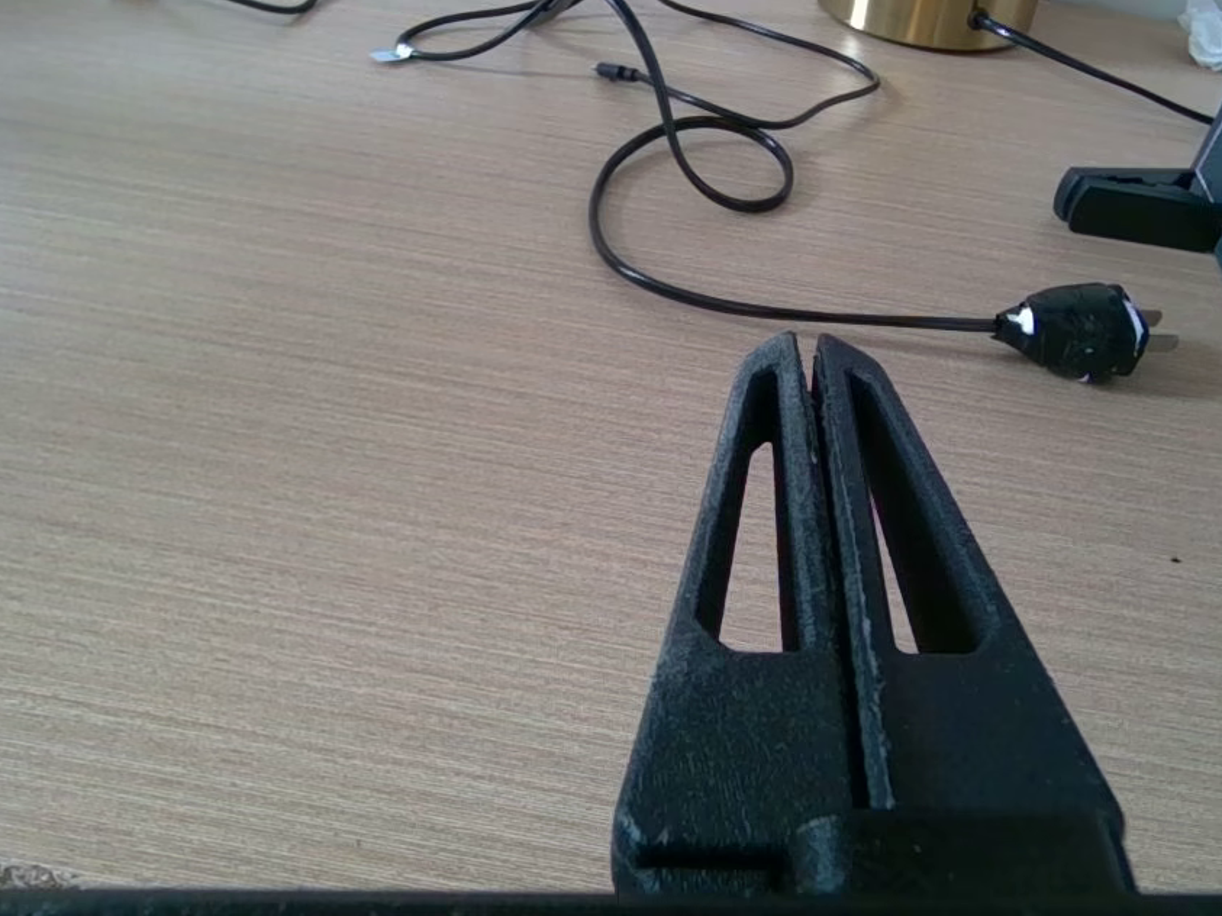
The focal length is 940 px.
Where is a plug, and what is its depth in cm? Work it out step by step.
Location: (1076, 326)
Endpoints: (1004, 343), (1153, 324)
Apparent span = sqrt((1153 - 1004)**2 + (343 - 324)**2) = 150 px
Actual span ~ 4.9 cm
Depth = focal length * actual span / apparent span = 940 * 4.9 / 150 = 30.7 cm
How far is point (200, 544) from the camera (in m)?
0.23
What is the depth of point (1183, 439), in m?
0.30
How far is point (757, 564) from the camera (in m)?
0.24
